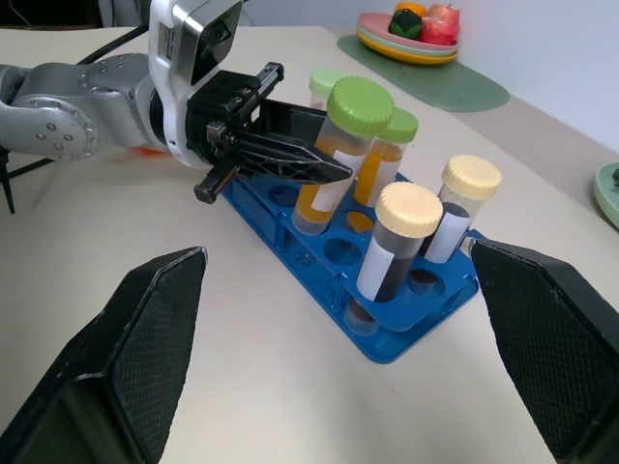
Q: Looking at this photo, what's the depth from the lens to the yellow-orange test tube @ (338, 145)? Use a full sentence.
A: Along the camera's viewing axis, the yellow-orange test tube @ (338, 145) is 22.9 centimetres out.
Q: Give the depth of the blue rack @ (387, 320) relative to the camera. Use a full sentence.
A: The distance between the lens and the blue rack @ (387, 320) is 23.4 centimetres.
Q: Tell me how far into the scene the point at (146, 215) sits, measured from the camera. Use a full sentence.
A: From the lens, the point at (146, 215) is about 32.7 centimetres away.
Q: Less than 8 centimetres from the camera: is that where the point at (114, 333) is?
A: yes
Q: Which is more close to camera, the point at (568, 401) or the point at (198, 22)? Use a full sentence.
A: Weighing the point at (568, 401) against the point at (198, 22) for camera distance, the nearer is the point at (568, 401).
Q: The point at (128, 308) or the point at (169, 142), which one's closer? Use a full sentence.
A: For the point at (169, 142) versus the point at (128, 308), closer to the camera is the point at (128, 308).
